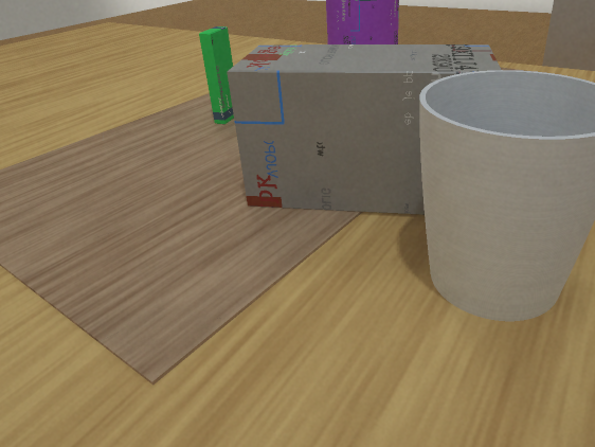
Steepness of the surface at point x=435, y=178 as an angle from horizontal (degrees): 85 deg
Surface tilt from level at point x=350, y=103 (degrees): 90 deg
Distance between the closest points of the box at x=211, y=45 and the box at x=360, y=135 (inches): 3.8 in
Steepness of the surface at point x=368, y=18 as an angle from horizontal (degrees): 90 deg
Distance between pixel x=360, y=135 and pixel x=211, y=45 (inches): 7.5 in
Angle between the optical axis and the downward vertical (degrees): 57 deg
